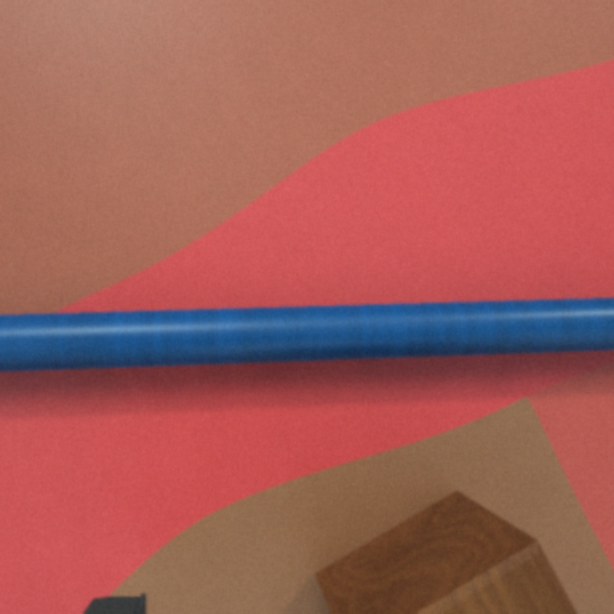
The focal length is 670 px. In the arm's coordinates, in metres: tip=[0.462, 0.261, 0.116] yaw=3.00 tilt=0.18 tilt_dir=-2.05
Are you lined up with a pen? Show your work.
Pen: pixel (279, 334)
Where the gripper would land: (360, 564)
Error right in the image ≈ -0.015 m
Error up in the image ≈ 0.037 m
Image right, in the arm's axes = (cos(yaw), sin(yaw)) = (cos(3.00), sin(3.00)) = (-0.990, 0.141)
Image up, in the arm's axes = (-sin(yaw), cos(yaw)) = (-0.141, -0.990)
Move = error right × image right + error up × image up = -0.015 × (-0.990, 0.141) + 0.037 × (-0.141, -0.990) = (0.010, -0.039) m
Goal = tip + move = (0.462, 0.261) + (0.010, -0.039) = (0.472, 0.222) m
Length of the move = √(0.010² + (-0.039)²) = 0.040 m
Lined up (within 0.02 m)? 0.040 ≥ 0.02, so no
